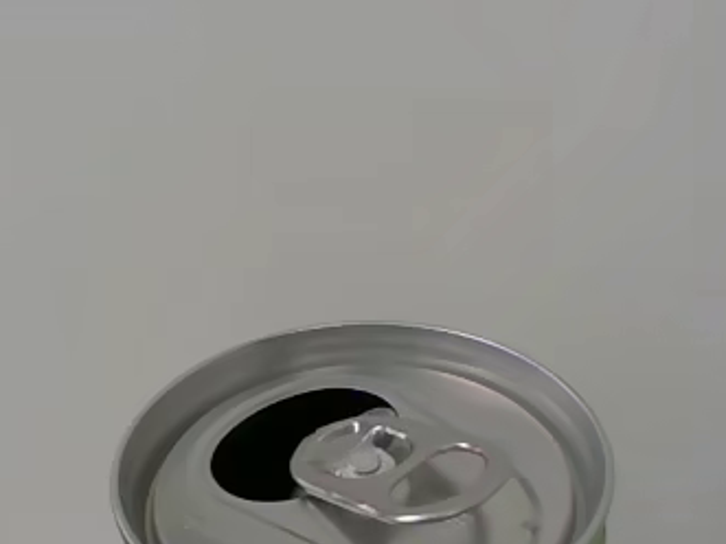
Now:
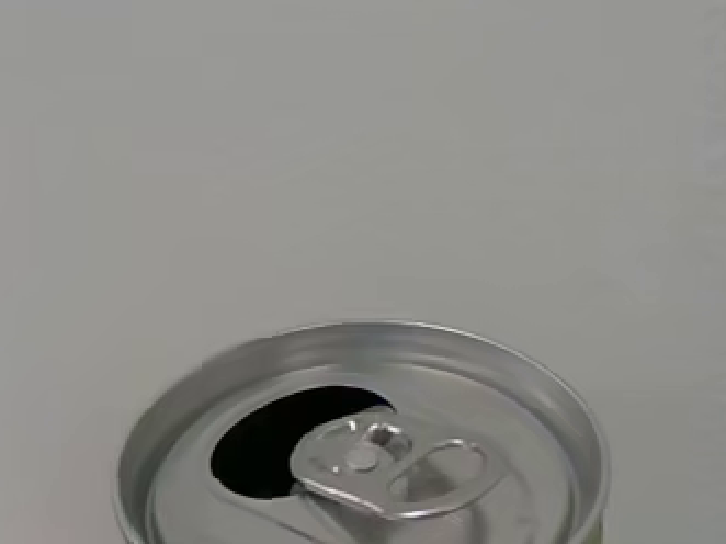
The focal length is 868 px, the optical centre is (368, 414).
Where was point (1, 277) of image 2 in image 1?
[222, 323]
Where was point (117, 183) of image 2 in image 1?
[327, 239]
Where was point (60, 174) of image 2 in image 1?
[276, 233]
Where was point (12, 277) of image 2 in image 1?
[232, 323]
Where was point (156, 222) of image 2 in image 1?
[362, 271]
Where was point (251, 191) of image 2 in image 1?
[447, 241]
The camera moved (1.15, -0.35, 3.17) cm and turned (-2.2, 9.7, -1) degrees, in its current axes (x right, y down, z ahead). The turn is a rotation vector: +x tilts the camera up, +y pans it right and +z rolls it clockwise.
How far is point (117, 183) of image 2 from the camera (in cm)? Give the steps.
Same point in image 1: (327, 239)
Lens distortion: small
With the camera's turn undone = (327, 239) rotated by (2.2, -9.7, 1) degrees = (180, 198)
Disparity in x = 180 - 117 = 63 px
Pixels from centre = 180 - 368 = -188 px
Depth = (focal length · move right - pixels from centre · move ahead) / disparity = (868 · 1.15 - (-188) · 3.17) / 63 = (998.2 - (-595.96)) / 63 = 1594.16 / 63 = 25.3 cm
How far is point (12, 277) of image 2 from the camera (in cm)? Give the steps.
Same point in image 1: (232, 323)
Lens distortion: small
With the camera's turn undone = (232, 323) rotated by (2.2, -9.7, 1) degrees = (77, 281)
Disparity in x = 77 - 12 = 65 px
Pixels from centre = 77 - 368 = -291 px
Depth = (focal length · move right - pixels from centre · move ahead) / disparity = (868 · 1.15 - (-291) · 3.17) / 65 = (998.2 - (-922.47)) / 65 = 1920.67 / 65 = 29.5 cm
